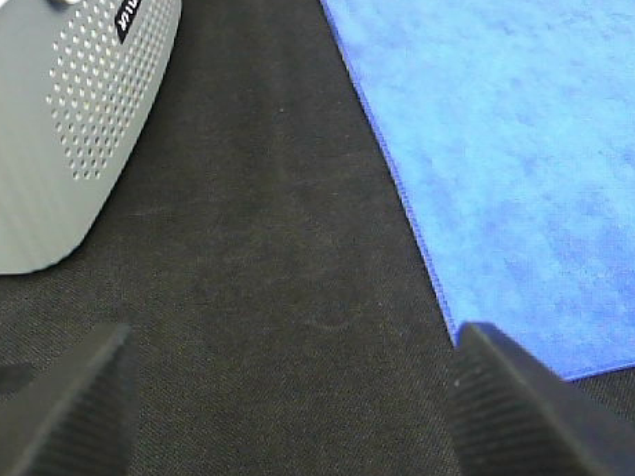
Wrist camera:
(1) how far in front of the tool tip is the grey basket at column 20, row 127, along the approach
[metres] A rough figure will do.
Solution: Approximately 0.24 metres.
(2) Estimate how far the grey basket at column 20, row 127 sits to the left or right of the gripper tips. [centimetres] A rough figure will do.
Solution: Left 13 centimetres.
